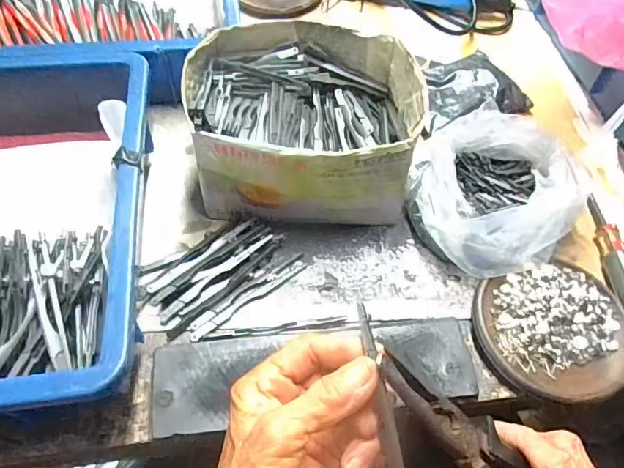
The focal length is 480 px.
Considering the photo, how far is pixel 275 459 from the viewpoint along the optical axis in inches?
7.90

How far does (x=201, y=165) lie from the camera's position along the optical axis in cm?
35.6

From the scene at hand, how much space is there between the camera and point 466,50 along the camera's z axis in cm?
55.3

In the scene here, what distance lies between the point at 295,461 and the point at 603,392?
0.24 meters

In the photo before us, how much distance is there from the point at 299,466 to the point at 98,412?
174 mm

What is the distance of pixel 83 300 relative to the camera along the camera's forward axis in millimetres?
307

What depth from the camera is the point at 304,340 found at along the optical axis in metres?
0.25

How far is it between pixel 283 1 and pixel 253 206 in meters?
0.32

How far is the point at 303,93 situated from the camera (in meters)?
0.41

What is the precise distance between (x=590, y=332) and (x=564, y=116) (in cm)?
25.6

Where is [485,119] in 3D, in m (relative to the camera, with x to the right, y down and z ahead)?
(0.146, -0.096, 0.401)

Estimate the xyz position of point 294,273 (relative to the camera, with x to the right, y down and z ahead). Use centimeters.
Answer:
(-1.4, 3.1, 37.9)

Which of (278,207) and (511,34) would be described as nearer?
(278,207)

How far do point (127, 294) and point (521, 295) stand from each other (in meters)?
0.28

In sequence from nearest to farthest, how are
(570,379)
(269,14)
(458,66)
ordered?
(570,379)
(458,66)
(269,14)

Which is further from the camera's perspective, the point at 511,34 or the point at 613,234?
the point at 511,34

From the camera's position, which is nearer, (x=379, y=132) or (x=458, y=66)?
(x=379, y=132)

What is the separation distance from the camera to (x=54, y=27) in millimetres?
448

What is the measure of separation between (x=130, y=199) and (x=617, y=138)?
461mm

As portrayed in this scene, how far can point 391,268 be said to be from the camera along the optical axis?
0.38m

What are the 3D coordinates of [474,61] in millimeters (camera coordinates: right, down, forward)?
(172, -182, 505)

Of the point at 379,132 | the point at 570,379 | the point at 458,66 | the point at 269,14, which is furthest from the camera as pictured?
the point at 269,14

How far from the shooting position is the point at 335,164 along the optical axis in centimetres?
33.1
